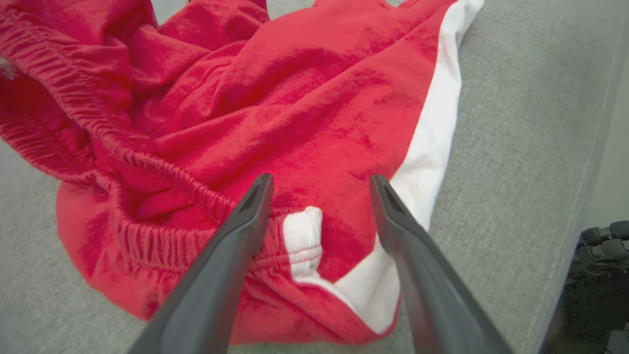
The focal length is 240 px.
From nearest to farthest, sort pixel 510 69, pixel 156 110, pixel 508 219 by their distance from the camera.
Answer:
1. pixel 508 219
2. pixel 156 110
3. pixel 510 69

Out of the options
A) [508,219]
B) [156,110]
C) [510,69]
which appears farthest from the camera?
[510,69]

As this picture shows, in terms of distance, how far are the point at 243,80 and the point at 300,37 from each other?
0.045m

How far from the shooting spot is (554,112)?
0.149 metres

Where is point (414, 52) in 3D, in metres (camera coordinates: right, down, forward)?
(0.064, -0.076, 0.151)

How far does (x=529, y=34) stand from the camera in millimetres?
185

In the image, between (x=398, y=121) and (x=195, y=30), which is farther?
(x=195, y=30)

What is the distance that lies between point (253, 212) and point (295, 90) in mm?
89

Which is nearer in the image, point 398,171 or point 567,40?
point 398,171

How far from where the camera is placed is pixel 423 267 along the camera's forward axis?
0.224ft

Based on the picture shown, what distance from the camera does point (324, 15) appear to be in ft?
0.522

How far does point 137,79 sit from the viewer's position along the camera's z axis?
0.457 feet

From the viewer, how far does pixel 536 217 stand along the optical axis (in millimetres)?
118

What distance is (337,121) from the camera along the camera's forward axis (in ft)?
0.451

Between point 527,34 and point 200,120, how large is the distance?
0.256m

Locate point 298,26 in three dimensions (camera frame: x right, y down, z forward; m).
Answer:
(-0.010, -0.093, 0.152)

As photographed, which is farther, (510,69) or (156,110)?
(510,69)

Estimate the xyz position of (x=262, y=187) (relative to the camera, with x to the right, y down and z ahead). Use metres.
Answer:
(-0.020, 0.007, 0.094)

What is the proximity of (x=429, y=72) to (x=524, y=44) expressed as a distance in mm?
104

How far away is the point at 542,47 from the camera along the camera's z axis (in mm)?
177

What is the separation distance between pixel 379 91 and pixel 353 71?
0.019 m

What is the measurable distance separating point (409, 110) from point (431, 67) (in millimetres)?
36

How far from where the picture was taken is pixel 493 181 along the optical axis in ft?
0.425
